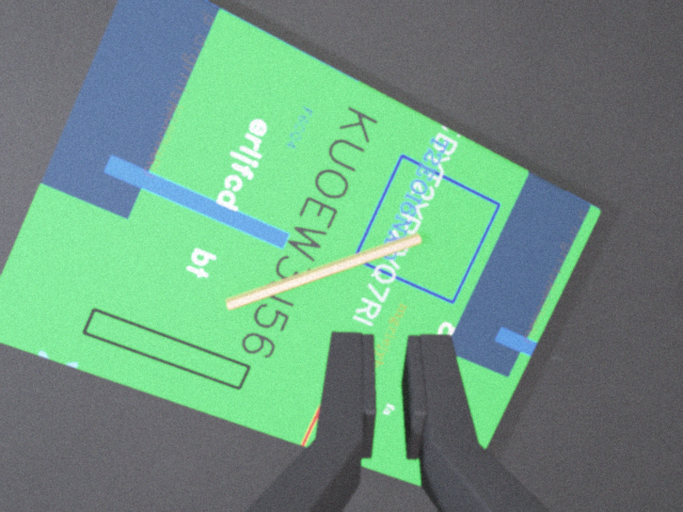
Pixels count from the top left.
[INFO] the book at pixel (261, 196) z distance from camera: 212 mm
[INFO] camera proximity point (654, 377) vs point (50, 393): point (50, 393)
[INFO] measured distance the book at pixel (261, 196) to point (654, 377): 201 mm
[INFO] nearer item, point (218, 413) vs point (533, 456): point (218, 413)
